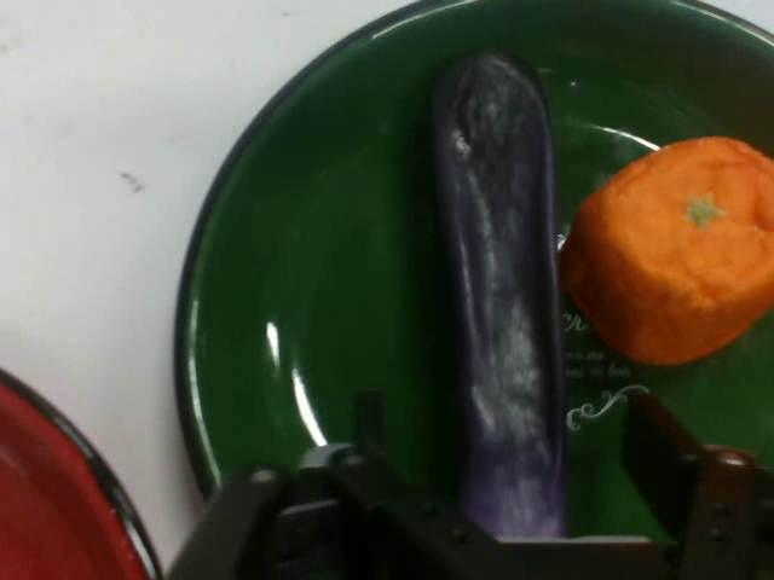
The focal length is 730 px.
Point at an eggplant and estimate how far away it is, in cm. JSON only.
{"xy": [502, 303], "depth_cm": 21.5}
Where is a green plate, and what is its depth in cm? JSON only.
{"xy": [327, 278], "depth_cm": 24.7}
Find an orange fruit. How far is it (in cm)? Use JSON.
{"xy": [670, 247], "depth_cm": 20.0}
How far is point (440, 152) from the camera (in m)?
0.231
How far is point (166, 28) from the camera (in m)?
0.284
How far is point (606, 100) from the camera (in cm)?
25.6
